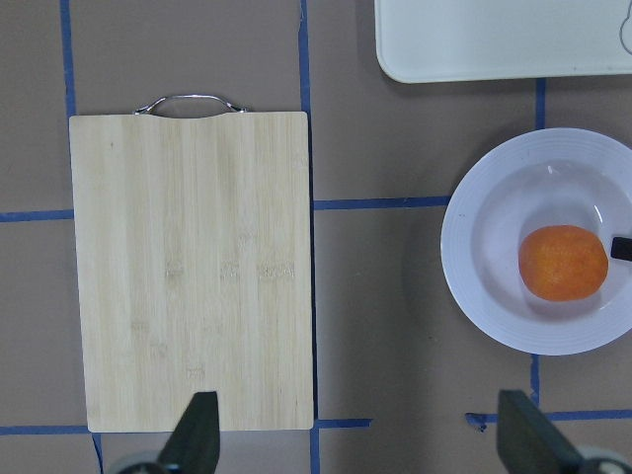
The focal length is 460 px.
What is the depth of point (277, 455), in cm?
50.1
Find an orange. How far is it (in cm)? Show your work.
Pixel: (563, 259)
Edge pixels: (563, 225), (563, 300)
Apparent size = 300 - 225 = 75 px
True size ≈ 7.1 cm
Distance = focal length * true size / apparent size = 460 * 7.1 / 75 = 43.5 cm
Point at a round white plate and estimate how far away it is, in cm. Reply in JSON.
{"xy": [551, 177], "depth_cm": 45.7}
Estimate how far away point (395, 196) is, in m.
0.476
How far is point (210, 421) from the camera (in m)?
0.138
